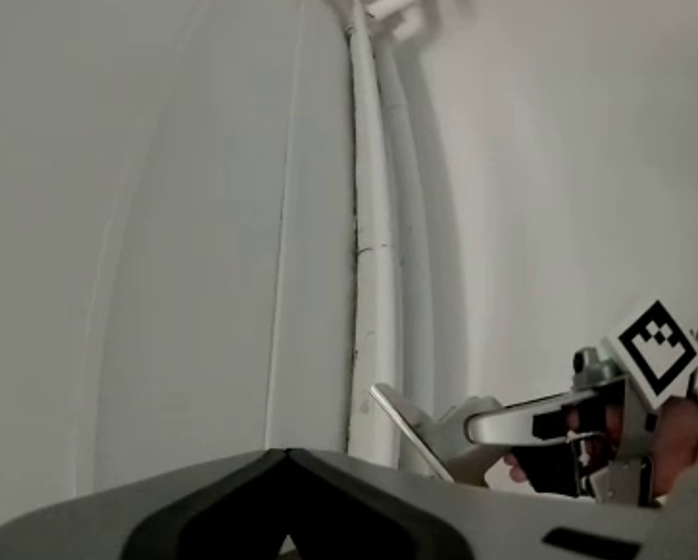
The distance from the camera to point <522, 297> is 92.9 cm.
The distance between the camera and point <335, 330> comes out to 64.1 cm.
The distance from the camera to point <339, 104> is 84.1 cm.
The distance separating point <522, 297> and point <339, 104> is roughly 82.7 cm.
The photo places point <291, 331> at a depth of 52.9 cm.
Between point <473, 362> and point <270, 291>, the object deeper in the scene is point <473, 362>.
